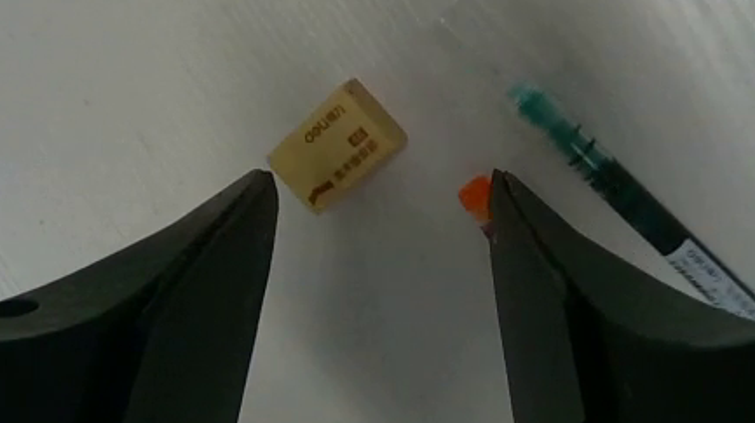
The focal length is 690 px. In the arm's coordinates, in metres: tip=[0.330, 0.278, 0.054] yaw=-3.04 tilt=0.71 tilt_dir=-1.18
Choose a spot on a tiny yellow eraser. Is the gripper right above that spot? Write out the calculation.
Tiny yellow eraser: pixel (339, 145)
Where the gripper would land: (423, 140)
Offset right in the image ≈ -0.021 m
Offset up in the image ≈ 0.000 m
Image right, in the arm's axes = (cos(yaw), sin(yaw)) = (cos(-3.04), sin(-3.04)) = (-0.995, -0.101)
Image up, in the arm's axes = (-sin(yaw), cos(yaw)) = (0.101, -0.995)
Move = offset right * image right + offset up * image up = -0.021 * (-0.995, -0.101) + 0.000 * (0.101, -0.995) = (0.021, 0.002) m
Target = tip + move = (0.330, 0.278) + (0.021, 0.002) = (0.351, 0.280) m
Distance to move = sqrt(0.021^2 + 0.002^2) = 0.021 m
Lined up (within 0.02 m)? 0.021 >= 0.02, so no
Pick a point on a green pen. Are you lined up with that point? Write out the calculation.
Green pen: pixel (637, 204)
Where the gripper would land: (423, 140)
Offset right in the image ≈ 0.056 m
Offset up in the image ≈ -0.012 m
Image right, in the arm's axes = (cos(yaw), sin(yaw)) = (cos(-3.04), sin(-3.04)) = (-0.995, -0.101)
Image up, in the arm's axes = (-sin(yaw), cos(yaw)) = (0.101, -0.995)
Move = offset right * image right + offset up * image up = 0.056 * (-0.995, -0.101) + (-0.012) * (0.101, -0.995) = (-0.057, 0.006) m
Target = tip + move = (0.330, 0.278) + (-0.057, 0.006) = (0.273, 0.284) m
Distance to move = sqrt((-0.057)^2 + 0.006^2) = 0.057 m
Lined up (within 0.02 m)? 0.057 >= 0.02, so no
